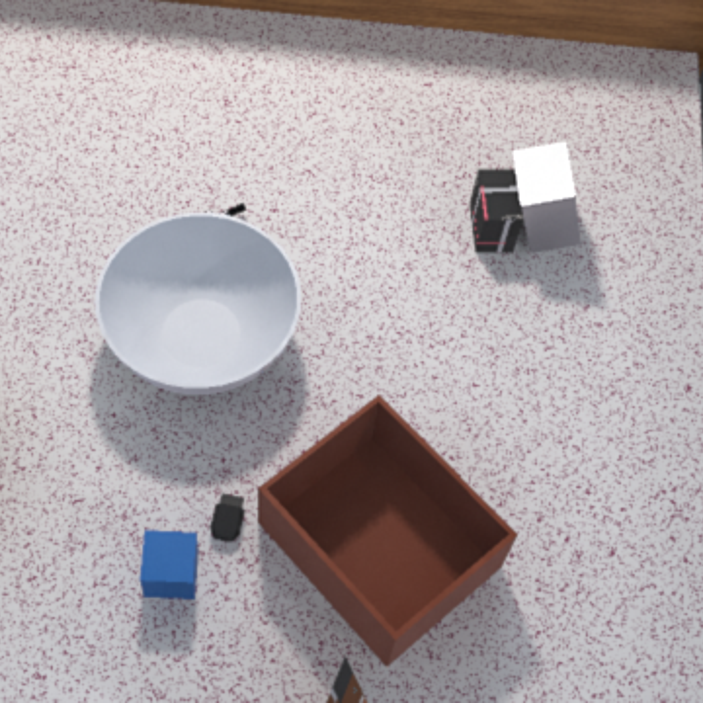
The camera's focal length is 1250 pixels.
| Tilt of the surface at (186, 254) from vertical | 36° |
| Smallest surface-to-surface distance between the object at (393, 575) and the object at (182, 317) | 73 mm |
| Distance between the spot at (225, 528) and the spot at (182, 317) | 186 mm |
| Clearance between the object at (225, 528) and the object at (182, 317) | 74 mm |
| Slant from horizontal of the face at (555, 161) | 17° |
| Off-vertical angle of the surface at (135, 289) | 39° |
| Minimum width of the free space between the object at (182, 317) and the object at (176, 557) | 105 mm |
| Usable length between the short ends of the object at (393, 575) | 131 mm |
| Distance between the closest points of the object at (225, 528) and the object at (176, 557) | 13 mm |
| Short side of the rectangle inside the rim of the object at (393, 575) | 105 mm |
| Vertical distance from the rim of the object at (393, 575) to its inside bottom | 62 mm |
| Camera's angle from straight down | 30° |
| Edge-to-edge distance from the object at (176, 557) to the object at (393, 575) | 48 mm |
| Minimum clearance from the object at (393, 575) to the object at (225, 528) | 11 mm |
